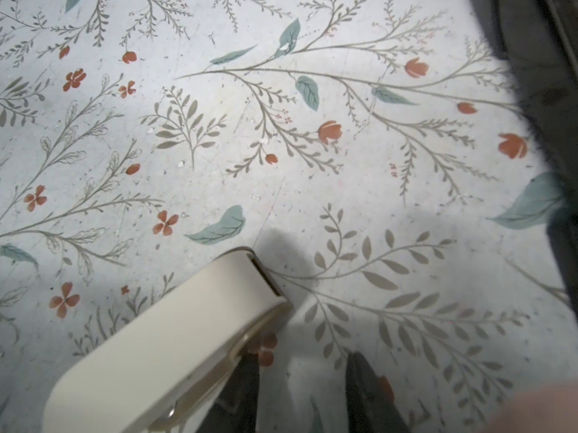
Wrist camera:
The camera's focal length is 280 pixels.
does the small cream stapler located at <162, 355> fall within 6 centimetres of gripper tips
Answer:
Yes
